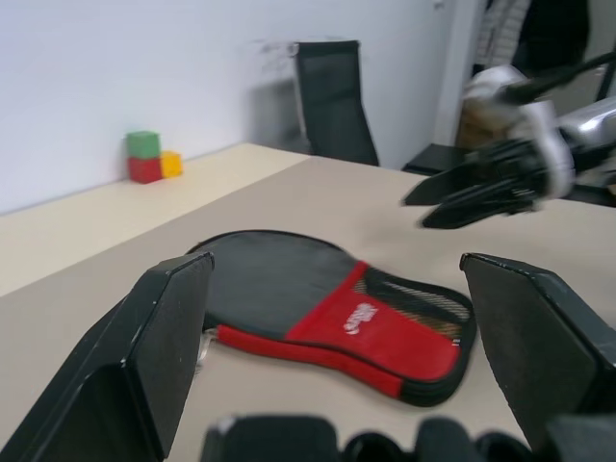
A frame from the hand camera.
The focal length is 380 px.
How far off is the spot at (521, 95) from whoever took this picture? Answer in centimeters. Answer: 27.5 centimeters
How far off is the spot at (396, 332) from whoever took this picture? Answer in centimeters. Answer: 28.2 centimeters
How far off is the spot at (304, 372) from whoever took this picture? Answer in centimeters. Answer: 26.7 centimeters
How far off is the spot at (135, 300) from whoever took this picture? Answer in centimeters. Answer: 6.9 centimeters
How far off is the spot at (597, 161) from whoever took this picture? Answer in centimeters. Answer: 28.4 centimeters
